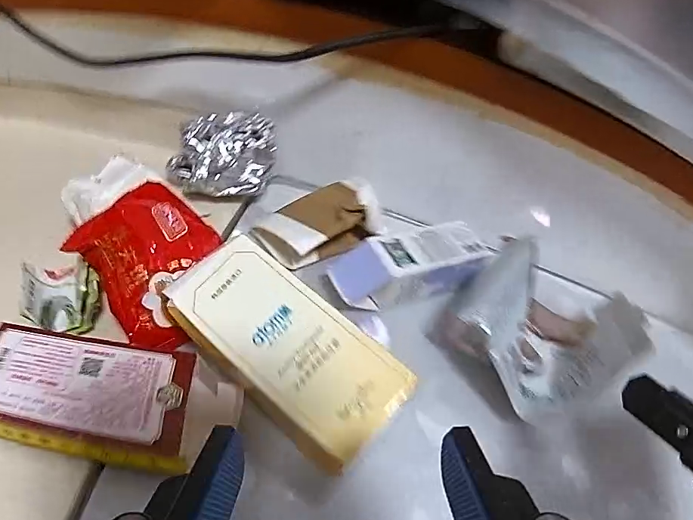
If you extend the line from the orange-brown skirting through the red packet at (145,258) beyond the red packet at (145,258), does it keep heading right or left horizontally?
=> left
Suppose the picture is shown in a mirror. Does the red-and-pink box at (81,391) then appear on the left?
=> no
